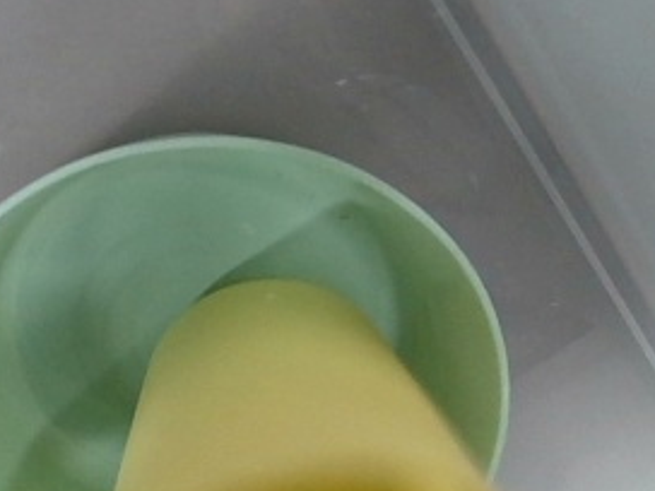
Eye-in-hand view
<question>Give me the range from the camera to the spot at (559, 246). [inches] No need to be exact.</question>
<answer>9in</answer>
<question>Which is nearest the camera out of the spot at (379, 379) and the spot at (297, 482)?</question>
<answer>The spot at (297, 482)</answer>
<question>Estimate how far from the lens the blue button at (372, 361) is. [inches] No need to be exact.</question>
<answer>Not found</answer>
